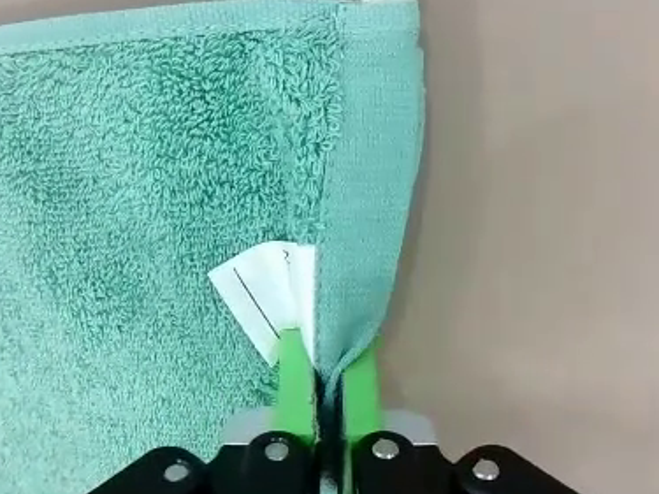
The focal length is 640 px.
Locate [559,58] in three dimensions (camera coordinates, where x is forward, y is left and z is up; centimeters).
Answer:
(13.4, -5.3, 4.2)

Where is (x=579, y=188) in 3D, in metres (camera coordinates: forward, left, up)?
(0.144, -0.060, 0.013)

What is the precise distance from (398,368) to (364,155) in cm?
6.4

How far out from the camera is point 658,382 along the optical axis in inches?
6.30

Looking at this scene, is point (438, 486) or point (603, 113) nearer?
point (438, 486)

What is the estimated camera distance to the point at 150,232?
0.453ft

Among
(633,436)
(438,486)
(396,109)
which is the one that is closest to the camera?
(438,486)

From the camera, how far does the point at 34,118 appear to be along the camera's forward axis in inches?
5.41

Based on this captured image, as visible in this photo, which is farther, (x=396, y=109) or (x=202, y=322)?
(x=202, y=322)

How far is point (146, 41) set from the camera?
5.10 inches

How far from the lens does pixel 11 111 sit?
13.7 cm

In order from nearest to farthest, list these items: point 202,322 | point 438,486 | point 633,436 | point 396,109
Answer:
point 438,486 < point 396,109 < point 202,322 < point 633,436

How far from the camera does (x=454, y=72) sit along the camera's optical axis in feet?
0.449

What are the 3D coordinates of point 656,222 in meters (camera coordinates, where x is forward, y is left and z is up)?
(0.145, -0.082, 0.005)

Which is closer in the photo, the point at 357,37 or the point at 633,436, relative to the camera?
the point at 357,37

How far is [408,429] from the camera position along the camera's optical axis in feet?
0.365

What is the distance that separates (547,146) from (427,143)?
2.8 cm

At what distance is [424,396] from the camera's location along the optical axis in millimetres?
165

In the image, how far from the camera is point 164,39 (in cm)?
12.9

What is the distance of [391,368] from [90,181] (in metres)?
0.088

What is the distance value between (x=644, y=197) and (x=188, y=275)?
0.110 m

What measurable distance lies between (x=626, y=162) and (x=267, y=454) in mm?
105

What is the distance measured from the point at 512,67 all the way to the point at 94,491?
4.72 inches
